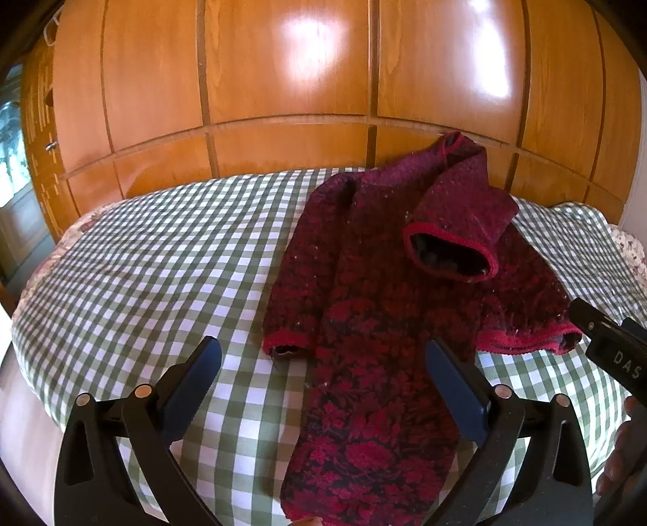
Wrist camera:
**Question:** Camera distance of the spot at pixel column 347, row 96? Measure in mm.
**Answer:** Close to 450 millimetres.

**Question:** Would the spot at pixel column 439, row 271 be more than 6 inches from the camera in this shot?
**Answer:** Yes.

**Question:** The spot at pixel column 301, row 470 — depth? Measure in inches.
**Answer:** Depth: 4.5 inches.

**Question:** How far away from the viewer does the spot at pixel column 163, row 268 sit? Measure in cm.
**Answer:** The camera is 28.9 centimetres from the spot at pixel column 163, row 268.

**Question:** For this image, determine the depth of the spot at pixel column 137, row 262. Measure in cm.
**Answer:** The depth is 29.7 centimetres.

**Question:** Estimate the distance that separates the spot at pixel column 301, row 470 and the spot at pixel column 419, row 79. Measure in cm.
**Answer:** They're about 66.4 centimetres apart.

